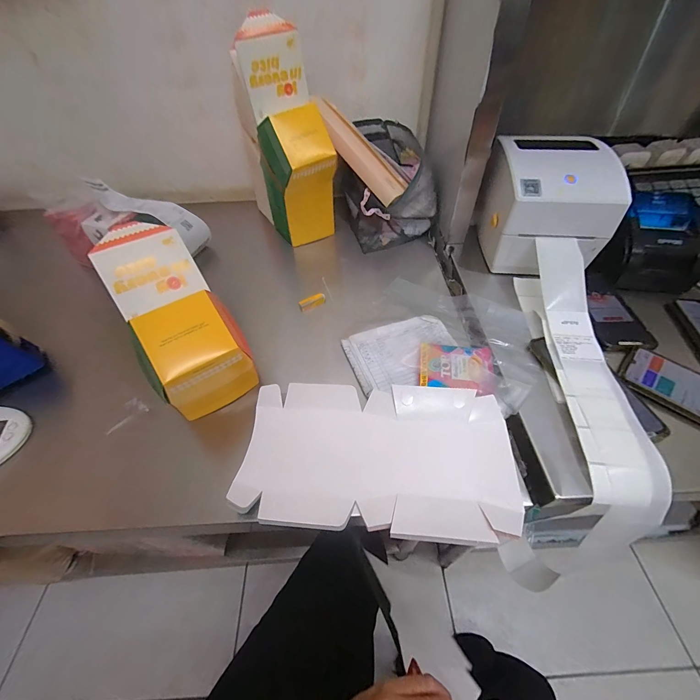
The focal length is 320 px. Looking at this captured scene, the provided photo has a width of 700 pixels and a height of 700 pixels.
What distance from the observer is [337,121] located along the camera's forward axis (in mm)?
616

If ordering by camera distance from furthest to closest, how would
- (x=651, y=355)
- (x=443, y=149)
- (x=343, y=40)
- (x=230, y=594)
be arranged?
(x=230, y=594)
(x=443, y=149)
(x=343, y=40)
(x=651, y=355)

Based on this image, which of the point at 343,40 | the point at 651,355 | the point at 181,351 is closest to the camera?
the point at 181,351

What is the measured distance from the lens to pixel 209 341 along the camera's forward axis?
0.37 m

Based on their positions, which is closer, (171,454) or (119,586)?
(171,454)

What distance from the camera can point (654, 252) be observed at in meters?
0.52

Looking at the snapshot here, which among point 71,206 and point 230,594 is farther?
point 230,594

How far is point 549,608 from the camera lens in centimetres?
92.1

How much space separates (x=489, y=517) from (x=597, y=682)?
3.106 ft

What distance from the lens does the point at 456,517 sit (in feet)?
1.11

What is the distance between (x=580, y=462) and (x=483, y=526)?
0.14 m

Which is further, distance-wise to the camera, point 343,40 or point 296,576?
point 343,40

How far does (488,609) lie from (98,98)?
166.0 centimetres

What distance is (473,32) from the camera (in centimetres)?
60.4

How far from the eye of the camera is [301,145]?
0.54m

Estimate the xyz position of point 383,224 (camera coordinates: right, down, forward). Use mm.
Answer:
(74, -274, 693)

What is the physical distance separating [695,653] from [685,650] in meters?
0.02

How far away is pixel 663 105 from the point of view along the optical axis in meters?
1.22

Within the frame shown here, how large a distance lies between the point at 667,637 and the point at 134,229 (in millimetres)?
1556

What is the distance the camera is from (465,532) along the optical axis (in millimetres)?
323

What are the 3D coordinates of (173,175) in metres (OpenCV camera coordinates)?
(-0.488, -0.483, 0.878)

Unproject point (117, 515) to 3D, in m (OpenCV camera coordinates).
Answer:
(-0.329, 0.234, 0.448)

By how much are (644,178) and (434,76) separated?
50.5cm
